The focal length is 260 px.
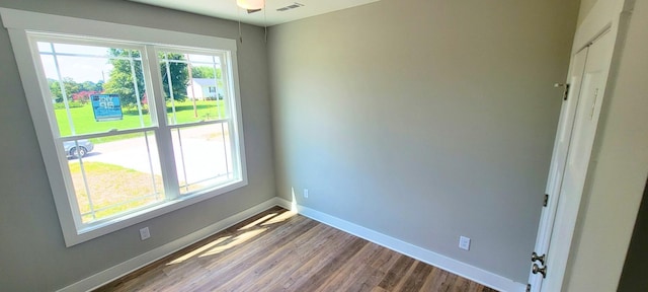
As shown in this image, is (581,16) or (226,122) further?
(226,122)

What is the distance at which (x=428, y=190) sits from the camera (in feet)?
7.97

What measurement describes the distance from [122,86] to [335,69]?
6.71 ft

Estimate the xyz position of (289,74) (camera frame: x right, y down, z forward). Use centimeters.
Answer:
(-44, -90, 323)

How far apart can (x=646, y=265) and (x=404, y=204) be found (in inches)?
87.5

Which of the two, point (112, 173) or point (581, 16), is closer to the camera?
point (581, 16)

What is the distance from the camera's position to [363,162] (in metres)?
2.82

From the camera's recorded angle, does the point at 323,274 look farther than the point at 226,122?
No

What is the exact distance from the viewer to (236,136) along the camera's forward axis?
3.24 meters

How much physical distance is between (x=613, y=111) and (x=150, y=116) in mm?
3083

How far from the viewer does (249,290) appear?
2.26 meters

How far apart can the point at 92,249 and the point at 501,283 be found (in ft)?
11.7

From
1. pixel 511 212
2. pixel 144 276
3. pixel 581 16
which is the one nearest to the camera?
pixel 581 16

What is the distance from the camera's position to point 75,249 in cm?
217

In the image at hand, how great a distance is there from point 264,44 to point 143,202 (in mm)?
2290

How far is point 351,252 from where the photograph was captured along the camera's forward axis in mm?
2742

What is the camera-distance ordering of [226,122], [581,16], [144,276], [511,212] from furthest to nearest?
[226,122] → [144,276] → [511,212] → [581,16]

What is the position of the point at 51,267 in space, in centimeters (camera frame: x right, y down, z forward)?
(-221, 98, 207)

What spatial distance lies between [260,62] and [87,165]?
2.08m

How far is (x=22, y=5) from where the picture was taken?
1.76m

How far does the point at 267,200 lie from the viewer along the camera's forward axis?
376 centimetres

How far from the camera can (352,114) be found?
2779 mm

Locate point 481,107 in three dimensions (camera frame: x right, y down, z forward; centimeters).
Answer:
(125, -30, 203)
